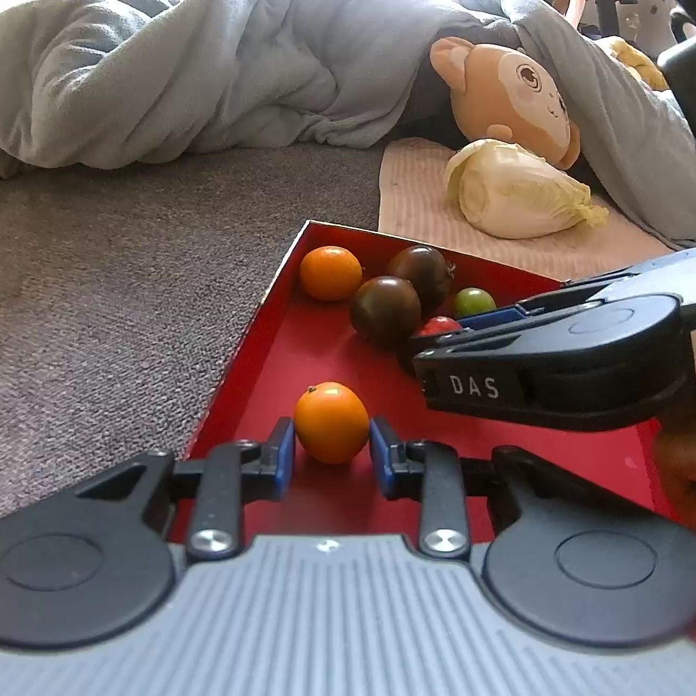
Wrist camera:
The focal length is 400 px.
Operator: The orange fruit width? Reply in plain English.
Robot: 3.2 cm or so.
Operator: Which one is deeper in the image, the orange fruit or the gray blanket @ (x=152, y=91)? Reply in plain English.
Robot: Looks like the gray blanket.
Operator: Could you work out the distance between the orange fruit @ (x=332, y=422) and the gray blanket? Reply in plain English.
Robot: Best guess: 31.9 cm.
